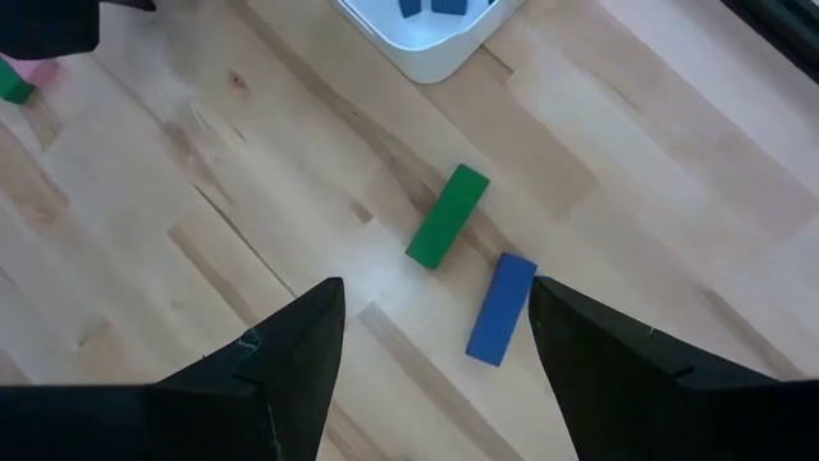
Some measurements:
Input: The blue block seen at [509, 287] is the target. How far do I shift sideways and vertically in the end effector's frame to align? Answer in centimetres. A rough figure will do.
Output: The gripper should go 6 cm right and 8 cm down.
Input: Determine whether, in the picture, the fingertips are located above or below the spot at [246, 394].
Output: The fingertips appear above the spot at [246, 394] in the picture.
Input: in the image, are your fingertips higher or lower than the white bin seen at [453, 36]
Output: The fingertips are lower in the image.
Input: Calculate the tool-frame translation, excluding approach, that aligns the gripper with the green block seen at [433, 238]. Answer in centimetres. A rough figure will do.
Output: Shift 1 cm right and 5 cm down.
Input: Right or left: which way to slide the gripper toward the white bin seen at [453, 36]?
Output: I'm going with right.
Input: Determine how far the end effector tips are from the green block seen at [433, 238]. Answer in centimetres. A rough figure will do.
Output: Estimated at 18 cm.
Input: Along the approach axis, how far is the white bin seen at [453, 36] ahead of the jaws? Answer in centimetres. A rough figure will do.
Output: The white bin seen at [453, 36]: 16 cm.
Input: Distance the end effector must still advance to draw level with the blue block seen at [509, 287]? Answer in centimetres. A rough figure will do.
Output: Estimated 15 cm.
